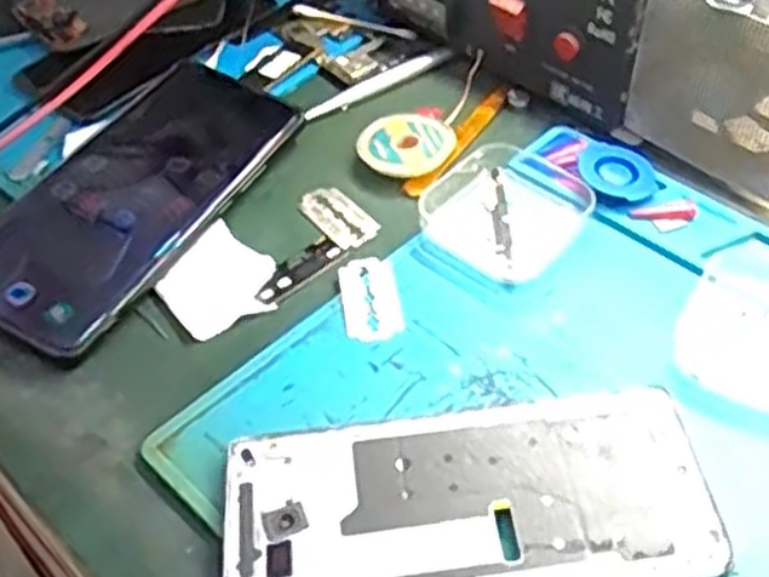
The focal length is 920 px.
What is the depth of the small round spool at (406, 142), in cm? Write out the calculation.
Edge pixels: (355, 145), (455, 145)
Actual size ≈ 4.8 cm
Size in pixels = 455 - 355 = 100 px
Depth = focal length · actual size / size in pixels = 920 · 4.8 / 100 = 44.2 cm
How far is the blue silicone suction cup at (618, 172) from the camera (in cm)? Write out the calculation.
Edge pixels: (577, 161), (660, 187)
Actual size ≈ 3.9 cm
Size in pixels = √((660 - 577)² + (187 - 161)²) = 87 px
Depth = focal length · actual size / size in pixels = 920 · 3.9 / 87 = 41.2 cm
